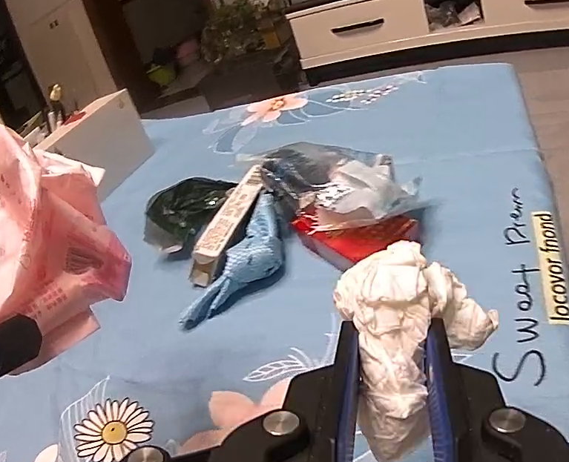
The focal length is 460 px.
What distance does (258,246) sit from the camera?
1.132ft

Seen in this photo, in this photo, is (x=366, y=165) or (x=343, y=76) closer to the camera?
(x=366, y=165)

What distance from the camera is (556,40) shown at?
5.067 ft

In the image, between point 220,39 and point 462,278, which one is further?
point 220,39

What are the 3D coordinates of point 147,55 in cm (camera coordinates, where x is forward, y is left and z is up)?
(331.9, 114.3, 134.2)

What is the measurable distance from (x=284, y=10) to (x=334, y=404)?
81.79 inches

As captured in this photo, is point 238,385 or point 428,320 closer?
point 428,320

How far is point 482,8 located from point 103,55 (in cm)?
234.7

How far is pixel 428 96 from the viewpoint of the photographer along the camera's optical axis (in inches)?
20.53

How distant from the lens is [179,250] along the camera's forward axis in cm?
41.9

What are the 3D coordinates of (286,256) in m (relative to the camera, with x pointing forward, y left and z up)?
(0.371, -0.002, -0.021)

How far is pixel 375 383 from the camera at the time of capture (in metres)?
0.108

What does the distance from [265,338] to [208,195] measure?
0.193 m

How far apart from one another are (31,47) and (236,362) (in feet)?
11.528

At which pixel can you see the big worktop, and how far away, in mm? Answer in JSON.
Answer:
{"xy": [168, 356], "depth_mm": 330}

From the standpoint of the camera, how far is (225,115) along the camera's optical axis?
0.724m

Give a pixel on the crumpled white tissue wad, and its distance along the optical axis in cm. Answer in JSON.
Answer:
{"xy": [403, 324], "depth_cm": 11.1}

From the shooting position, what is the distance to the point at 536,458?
6.1cm

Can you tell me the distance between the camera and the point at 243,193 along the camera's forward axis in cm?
41.5
